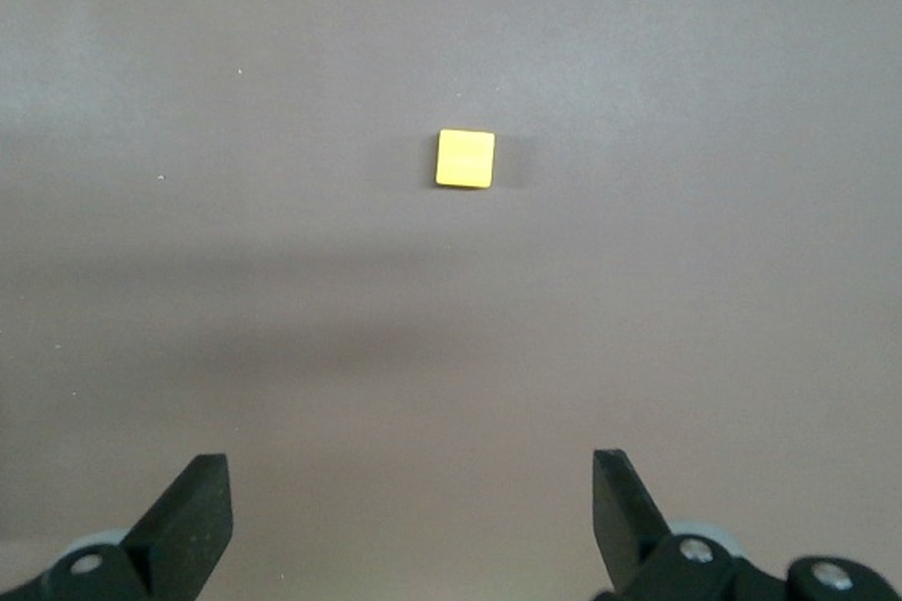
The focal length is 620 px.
Gripper-frame vertical error to the block? [millimeters] Use a full sentence.
Answer: In the wrist view, the vertical jog that puts the tool tip in line with the block is 91 millimetres up.
How far must the jaws travel forward to reach the level of the block? [millimeters] Use a full sentence.
Answer: For the fingertips to be even with the block, the arm must advance 415 millimetres.
Tell me the sideways offset of the block relative to the end effector. [millimeters] Use a full sentence.
Answer: Seen from the wrist camera, the block is offset from the fingertips by 26 millimetres right.
